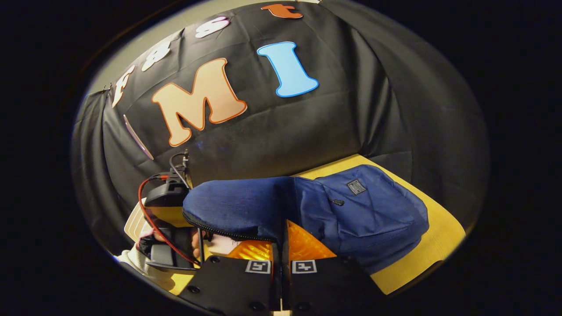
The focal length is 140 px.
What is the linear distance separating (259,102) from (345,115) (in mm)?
366

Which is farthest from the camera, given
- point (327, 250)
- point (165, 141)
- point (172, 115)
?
point (165, 141)

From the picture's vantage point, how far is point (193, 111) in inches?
17.68

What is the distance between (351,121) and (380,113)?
0.638 feet

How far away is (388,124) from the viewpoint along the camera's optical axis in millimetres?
557

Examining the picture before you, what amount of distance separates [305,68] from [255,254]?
2.161 ft

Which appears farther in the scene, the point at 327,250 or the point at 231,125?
the point at 231,125

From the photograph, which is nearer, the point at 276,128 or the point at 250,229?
the point at 250,229

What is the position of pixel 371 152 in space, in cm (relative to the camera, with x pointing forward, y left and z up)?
(60.2, -45.0, 5.7)

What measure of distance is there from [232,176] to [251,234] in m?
0.552

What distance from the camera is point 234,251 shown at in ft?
0.257

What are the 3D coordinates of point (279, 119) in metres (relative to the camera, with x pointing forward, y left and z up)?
(0.530, 0.007, 0.192)

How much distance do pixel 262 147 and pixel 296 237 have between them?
1.610 feet

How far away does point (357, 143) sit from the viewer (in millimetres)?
586

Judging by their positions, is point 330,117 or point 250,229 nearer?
point 250,229

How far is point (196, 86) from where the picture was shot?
405mm

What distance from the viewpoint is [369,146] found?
1.941ft

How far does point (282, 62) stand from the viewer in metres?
0.448

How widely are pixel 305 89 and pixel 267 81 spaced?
0.159 m

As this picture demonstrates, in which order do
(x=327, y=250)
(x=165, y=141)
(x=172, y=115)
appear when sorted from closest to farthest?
(x=327, y=250), (x=172, y=115), (x=165, y=141)

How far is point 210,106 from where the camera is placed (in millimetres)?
464

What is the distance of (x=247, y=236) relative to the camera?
9.5cm

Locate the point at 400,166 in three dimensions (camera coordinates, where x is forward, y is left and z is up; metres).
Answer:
(0.617, -0.706, -0.027)
